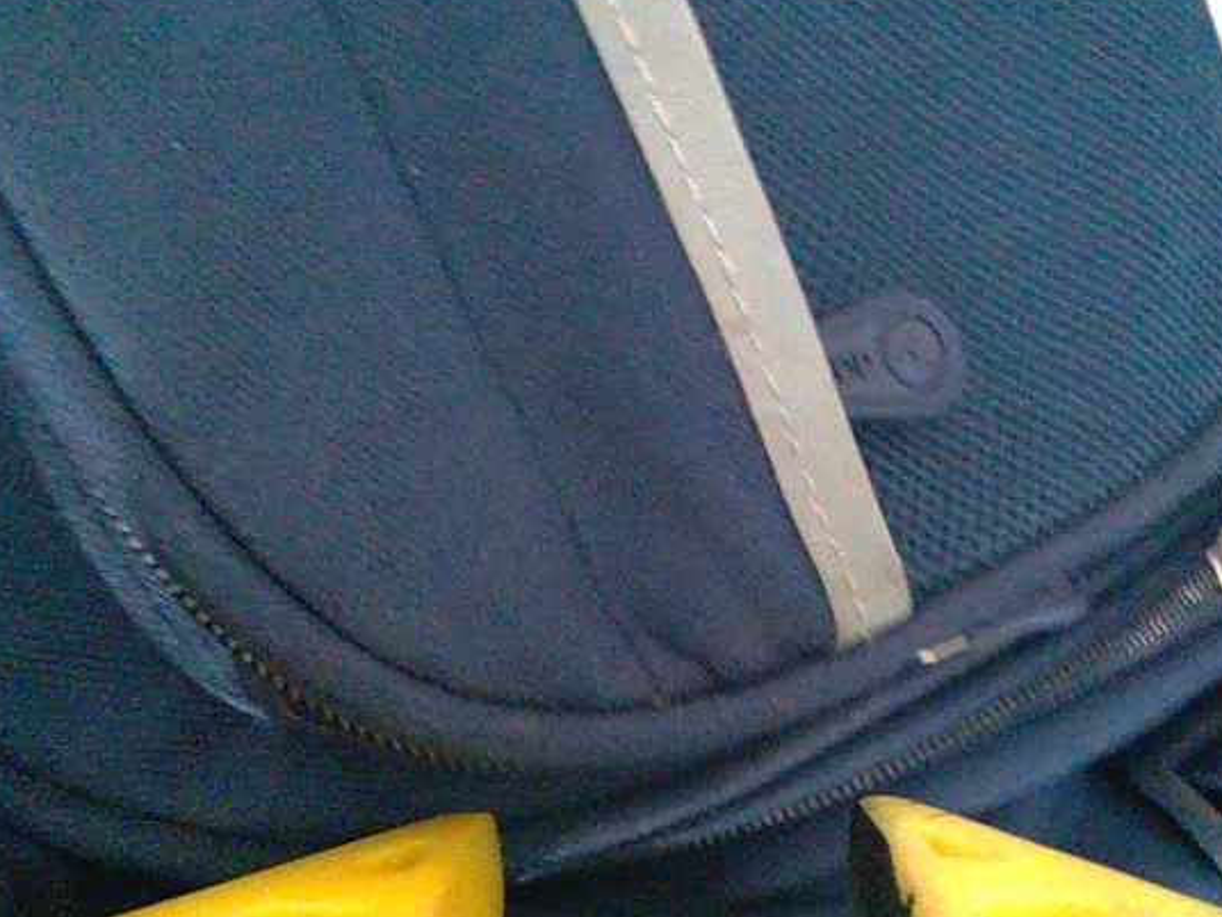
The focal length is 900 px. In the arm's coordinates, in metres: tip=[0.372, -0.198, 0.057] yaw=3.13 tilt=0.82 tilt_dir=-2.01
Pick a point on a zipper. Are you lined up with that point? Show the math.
Zipper: at (1195, 596)
Where the gripper would land if it went straight down: (670, 849)
Offset right in the picture ≈ 0.065 m
Offset up in the picture ≈ 0.028 m
Picture right, in the arm's axes = (cos(yaw), sin(yaw)) = (cos(3.13), sin(3.13)) = (-1.000, 0.012)
Picture up, in the arm's axes = (-sin(yaw), cos(yaw)) = (-0.012, -1.000)
Move = offset right * picture right + offset up * picture up = 0.065 * (-1.000, 0.012) + 0.028 * (-0.012, -1.000) = (-0.065, -0.027) m
Goal = tip + move = (0.372, -0.198) + (-0.065, -0.027) = (0.307, -0.225) m
Distance to move = sqrt((-0.065)^2 + (-0.027)^2) = 0.070 m
Lined up (within 0.02 m)? 0.070 >= 0.02, so no
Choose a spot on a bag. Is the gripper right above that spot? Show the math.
Bag: at (596, 436)
Where the gripper would land if it went straight down: (670, 849)
Offset right in the picture ≈ -0.012 m
Offset up in the picture ≈ 0.040 m
Picture right, in the arm's axes = (cos(yaw), sin(yaw)) = (cos(3.13), sin(3.13)) = (-1.000, 0.012)
Picture up, in the arm's axes = (-sin(yaw), cos(yaw)) = (-0.012, -1.000)
Move = offset right * picture right + offset up * picture up = -0.012 * (-1.000, 0.012) + 0.040 * (-0.012, -1.000) = (0.012, -0.040) m
Goal = tip + move = (0.372, -0.198) + (0.012, -0.040) = (0.384, -0.238) m
Distance to move = sqrt(0.012^2 + (-0.040)^2) = 0.042 m
Lined up (within 0.02 m)? 0.042 >= 0.02, so no
